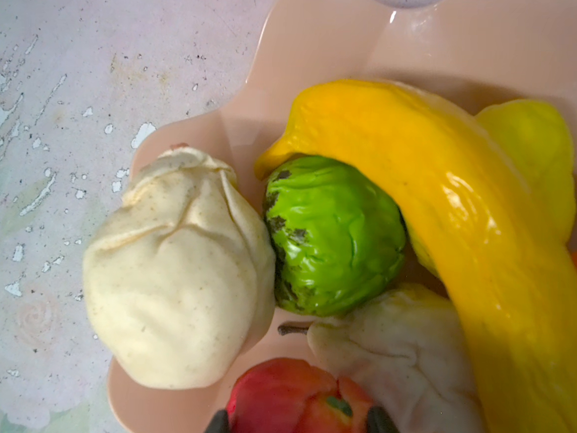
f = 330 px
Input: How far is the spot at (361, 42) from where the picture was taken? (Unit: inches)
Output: About 6.2 inches.
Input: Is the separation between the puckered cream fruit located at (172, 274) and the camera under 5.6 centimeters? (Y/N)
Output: N
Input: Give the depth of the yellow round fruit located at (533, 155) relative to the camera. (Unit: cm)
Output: Roughly 10.8 centimeters.
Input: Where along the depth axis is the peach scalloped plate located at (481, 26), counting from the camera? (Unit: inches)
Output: About 5.6 inches from the camera.
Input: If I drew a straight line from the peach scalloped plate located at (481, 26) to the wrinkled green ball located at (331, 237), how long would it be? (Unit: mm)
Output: They're about 106 millimeters apart.
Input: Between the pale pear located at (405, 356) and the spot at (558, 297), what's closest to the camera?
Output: I'd say the spot at (558, 297).
